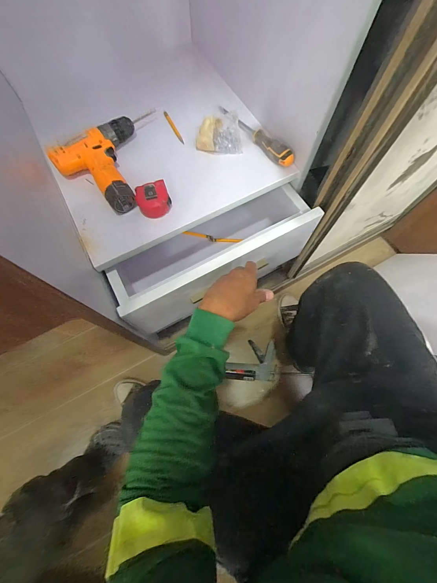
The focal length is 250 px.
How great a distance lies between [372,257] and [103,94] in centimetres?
101.8

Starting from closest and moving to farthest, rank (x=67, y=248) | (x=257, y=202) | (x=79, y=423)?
(x=67, y=248) → (x=257, y=202) → (x=79, y=423)

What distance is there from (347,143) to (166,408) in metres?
0.514

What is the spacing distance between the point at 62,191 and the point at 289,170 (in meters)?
0.483

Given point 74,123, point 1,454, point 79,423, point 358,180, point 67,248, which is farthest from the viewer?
point 79,423

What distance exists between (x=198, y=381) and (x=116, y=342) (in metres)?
0.807

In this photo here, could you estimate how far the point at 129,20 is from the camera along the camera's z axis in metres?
0.579

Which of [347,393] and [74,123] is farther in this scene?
[74,123]

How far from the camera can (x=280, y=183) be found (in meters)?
0.575

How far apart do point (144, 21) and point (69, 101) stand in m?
0.279

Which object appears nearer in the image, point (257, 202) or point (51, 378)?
point (257, 202)

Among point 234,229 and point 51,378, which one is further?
point 51,378

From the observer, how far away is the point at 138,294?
498 millimetres

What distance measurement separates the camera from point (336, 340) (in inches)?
18.49

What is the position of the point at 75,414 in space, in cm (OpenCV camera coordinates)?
(-54.5, 46.7, 96.8)

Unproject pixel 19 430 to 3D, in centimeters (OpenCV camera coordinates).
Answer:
(-65.6, 45.6, 83.7)

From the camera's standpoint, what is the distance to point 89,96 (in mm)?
562

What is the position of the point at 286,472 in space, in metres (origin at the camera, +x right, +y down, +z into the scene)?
(0.107, 0.285, 0.401)

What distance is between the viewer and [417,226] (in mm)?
915

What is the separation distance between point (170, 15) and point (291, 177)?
491 mm

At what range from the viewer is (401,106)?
0.344 m

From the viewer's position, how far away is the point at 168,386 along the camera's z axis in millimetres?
338

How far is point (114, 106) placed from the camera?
0.600 meters
